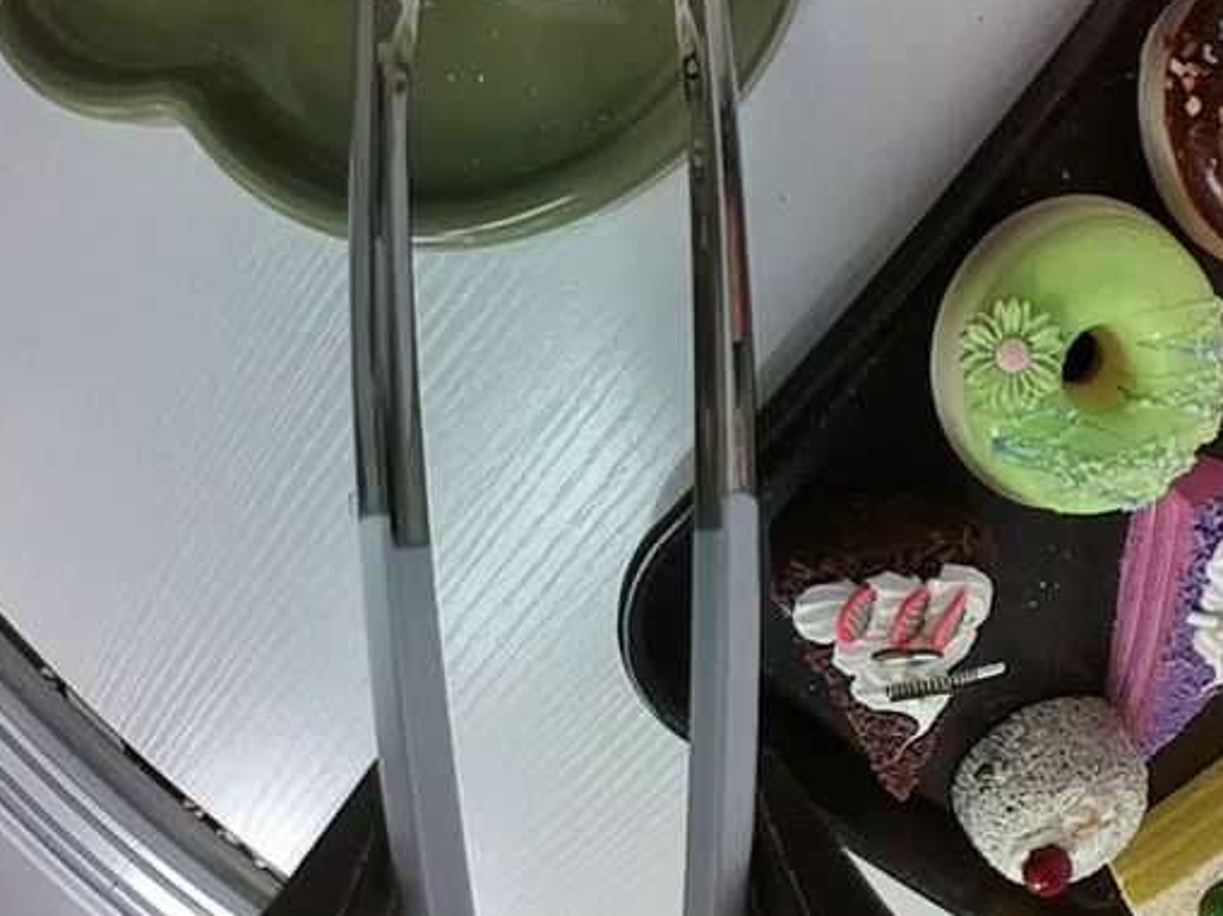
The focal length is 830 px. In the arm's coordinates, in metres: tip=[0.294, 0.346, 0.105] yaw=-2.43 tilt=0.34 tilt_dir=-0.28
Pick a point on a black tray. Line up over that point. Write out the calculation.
Black tray: pixel (851, 424)
Going straight down, the gripper lands at: (648, 546)
Error right in the picture: about 0.045 m
Error up in the picture: about 0.022 m
Picture right, in the arm's axes = (cos(yaw), sin(yaw)) = (cos(-2.43), sin(-2.43)) = (-0.757, -0.653)
Picture up, in the arm's axes = (-sin(yaw), cos(yaw)) = (0.653, -0.757)
Move = error right * picture right + error up * picture up = 0.045 * (-0.757, -0.653) + 0.022 * (0.653, -0.757) = (-0.020, -0.046) m
Target = tip + move = (0.294, 0.346) + (-0.020, -0.046) = (0.274, 0.300) m
Distance to move = sqrt((-0.020)^2 + (-0.046)^2) = 0.050 m
Lined up to begin with (within 0.02 m)? 0.050 >= 0.02, so no
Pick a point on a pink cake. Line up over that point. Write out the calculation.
Pink cake: pixel (1219, 551)
Going straight down, the gripper lands at: (648, 546)
Error right in the picture: about 0.127 m
Error up in the picture: about 0.002 m
Picture right, in the arm's axes = (cos(yaw), sin(yaw)) = (cos(-2.43), sin(-2.43)) = (-0.757, -0.653)
Picture up, in the arm's axes = (-sin(yaw), cos(yaw)) = (0.653, -0.757)
Move = error right * picture right + error up * picture up = 0.127 * (-0.757, -0.653) + 0.002 * (0.653, -0.757) = (-0.095, -0.084) m
Target = tip + move = (0.294, 0.346) + (-0.095, -0.084) = (0.199, 0.262) m
Distance to move = sqrt((-0.095)^2 + (-0.084)^2) = 0.127 m
Lined up to begin with (within 0.02 m)? 0.127 >= 0.02, so no
